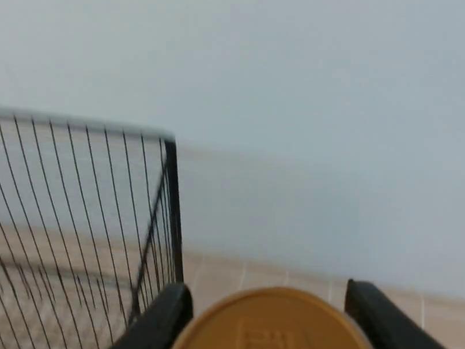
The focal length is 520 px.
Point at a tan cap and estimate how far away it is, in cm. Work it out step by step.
Location: (272, 342)
Opposite edges: (179, 334), (365, 334)
Span in the image = 365 - 179 = 186 px
Physical span ≈ 2.8 cm
Distance = focal length · physical span / span in the image = 520 · 2.8 / 186 = 7.8 cm
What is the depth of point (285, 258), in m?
0.580
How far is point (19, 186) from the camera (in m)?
0.581
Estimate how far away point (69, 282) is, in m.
0.565
